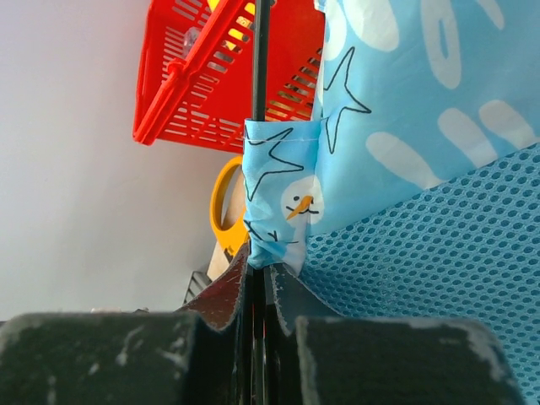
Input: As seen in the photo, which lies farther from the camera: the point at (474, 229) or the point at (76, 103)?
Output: the point at (76, 103)
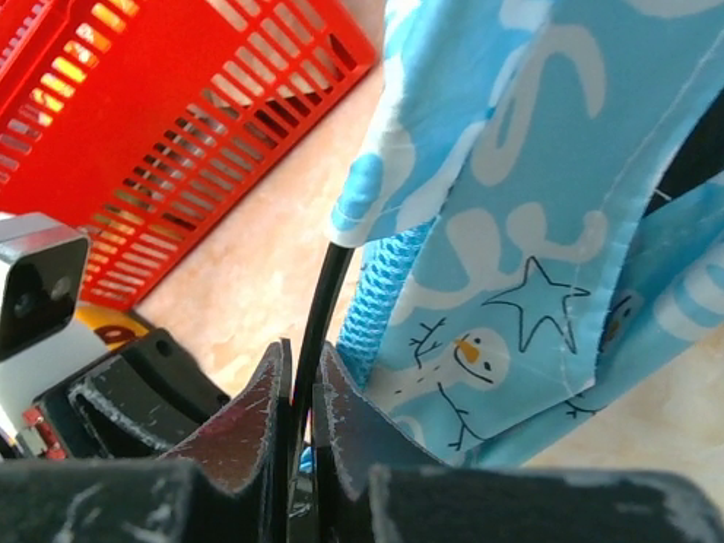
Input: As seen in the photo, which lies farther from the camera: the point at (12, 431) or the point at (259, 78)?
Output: the point at (259, 78)
